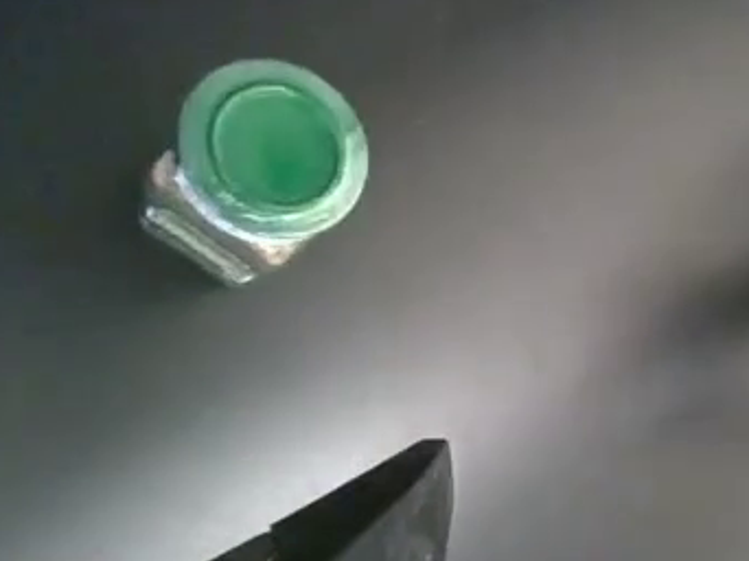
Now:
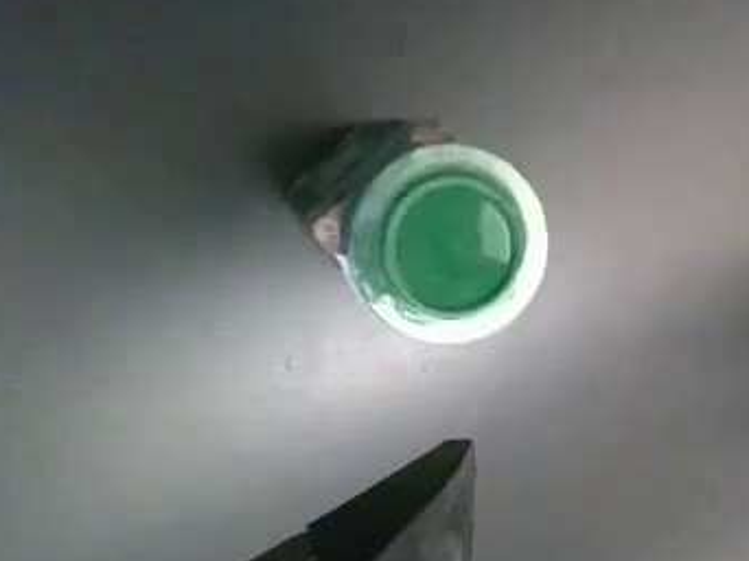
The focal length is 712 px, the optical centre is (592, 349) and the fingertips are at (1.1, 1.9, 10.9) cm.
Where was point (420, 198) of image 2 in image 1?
[239, 105]
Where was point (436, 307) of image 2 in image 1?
[269, 201]
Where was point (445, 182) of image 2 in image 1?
[260, 90]
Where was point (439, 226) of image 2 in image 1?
[260, 130]
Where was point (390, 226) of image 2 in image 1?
[215, 133]
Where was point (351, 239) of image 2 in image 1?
[180, 149]
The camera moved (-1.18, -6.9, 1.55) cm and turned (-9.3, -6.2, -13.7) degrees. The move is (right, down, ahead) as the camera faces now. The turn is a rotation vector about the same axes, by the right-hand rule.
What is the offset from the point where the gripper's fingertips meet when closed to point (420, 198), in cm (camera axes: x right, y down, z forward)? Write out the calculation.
Match in image 1: (239, 105)
Lens distortion: small
With the camera's turn undone = (239, 105) rotated by (9.3, 6.2, 13.7) degrees = (389, -91)
Shift in y = -91 - 198 = -289 px
Pixels from centre = -91 - 349 = -440 px
Depth = (focal length * move down - pixels from centre * move ahead) / shift = (712 * (-6.9) - (-440) * 1.55) / (-289) = (-4912.8 - (-682)) / (-289) = -4230.8 / (-289) = 14.6 cm
Right of the camera = (x - centre x) * depth / focal length = (420 - 592) * 14.6 / 712 = -3.5 cm
Down from the camera = (y - centre y) * depth / focal length = (198 - 349) * 14.6 / 712 = -3.1 cm
From the fingertips = (right, down, depth) - fingertips = (-3.5, -3.1, 14.6) - (1.1, 1.9, 10.9) = (-4.6, -5.0, 3.7) cm
If I closed now, would that point be between the fingertips? no
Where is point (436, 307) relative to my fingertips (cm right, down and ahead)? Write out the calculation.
Match in image 1: (269, 201)
Lens distortion: small
With the camera's turn undone = (269, 201) rotated by (9.3, 6.2, 13.7) degrees = (400, 19)
Shift in y = 19 - 307 = -288 px
Pixels from centre = 19 - 349 = -330 px
Depth = (focal length * move down - pixels from centre * move ahead) / shift = (712 * (-6.9) - (-330) * 1.55) / (-288) = (-4912.8 - (-511.5)) / (-288) = -4401.3 / (-288) = 15.3 cm
Right of the camera = (x - centre x) * depth / focal length = (436 - 592) * 15.3 / 712 = -3.4 cm
Down from the camera = (y - centre y) * depth / focal length = (307 - 349) * 15.3 / 712 = -0.9 cm
From the fingertips = (right, down, depth) - fingertips = (-3.4, -0.9, 15.3) - (1.1, 1.9, 10.9) = (-4.5, -2.8, 4.4) cm
If I closed now, would that point be between the fingertips? no
